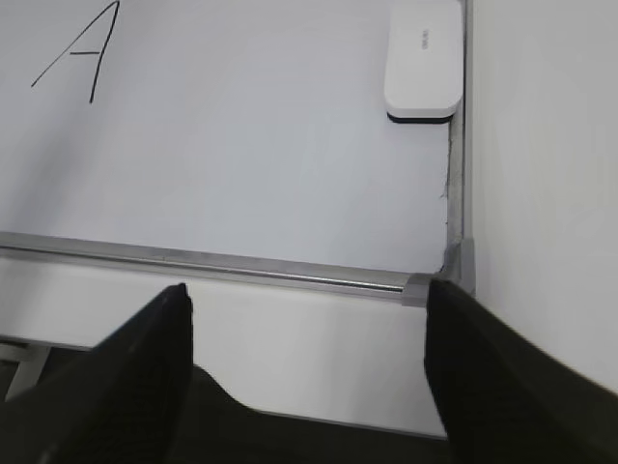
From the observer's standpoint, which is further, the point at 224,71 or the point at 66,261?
the point at 224,71

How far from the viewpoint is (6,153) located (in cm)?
44.4

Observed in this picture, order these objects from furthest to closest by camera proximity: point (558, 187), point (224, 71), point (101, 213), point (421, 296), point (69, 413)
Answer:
1. point (224, 71)
2. point (101, 213)
3. point (558, 187)
4. point (421, 296)
5. point (69, 413)

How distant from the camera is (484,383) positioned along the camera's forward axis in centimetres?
8.4

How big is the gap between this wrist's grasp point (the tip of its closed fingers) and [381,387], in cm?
20.9

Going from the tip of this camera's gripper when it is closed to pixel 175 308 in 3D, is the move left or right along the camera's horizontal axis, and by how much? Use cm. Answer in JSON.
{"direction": "left", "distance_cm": 2.9}

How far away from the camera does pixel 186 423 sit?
0.31 m

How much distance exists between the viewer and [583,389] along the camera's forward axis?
73 mm

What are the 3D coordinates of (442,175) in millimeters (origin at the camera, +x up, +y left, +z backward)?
(30, -102, -368)

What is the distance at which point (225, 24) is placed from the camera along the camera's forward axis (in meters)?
0.49

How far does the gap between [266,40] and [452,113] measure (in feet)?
0.67

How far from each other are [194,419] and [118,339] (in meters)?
0.25

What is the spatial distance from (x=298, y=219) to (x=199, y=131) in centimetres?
13.2

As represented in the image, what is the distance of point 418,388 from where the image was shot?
303 mm

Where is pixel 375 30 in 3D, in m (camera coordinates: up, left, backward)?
(0.176, -0.061, -0.456)

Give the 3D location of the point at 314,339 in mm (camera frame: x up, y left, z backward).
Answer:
(-86, -2, -327)

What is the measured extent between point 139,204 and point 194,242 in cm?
6.4

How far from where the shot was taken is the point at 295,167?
0.39 meters

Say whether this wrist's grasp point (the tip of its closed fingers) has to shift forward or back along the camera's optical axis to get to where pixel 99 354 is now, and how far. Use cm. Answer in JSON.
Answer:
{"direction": "back", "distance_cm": 3.5}

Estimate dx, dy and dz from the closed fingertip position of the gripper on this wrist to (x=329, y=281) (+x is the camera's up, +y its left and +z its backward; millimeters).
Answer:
(-22, -14, -213)

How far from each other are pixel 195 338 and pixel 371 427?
5.28 inches

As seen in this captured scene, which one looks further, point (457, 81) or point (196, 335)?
point (457, 81)

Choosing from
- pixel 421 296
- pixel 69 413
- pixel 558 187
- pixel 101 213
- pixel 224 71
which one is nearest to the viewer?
pixel 69 413

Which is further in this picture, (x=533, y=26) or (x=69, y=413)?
(x=533, y=26)

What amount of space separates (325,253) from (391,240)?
0.05m

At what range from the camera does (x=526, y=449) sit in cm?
6.8

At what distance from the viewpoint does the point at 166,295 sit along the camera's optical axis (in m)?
0.11
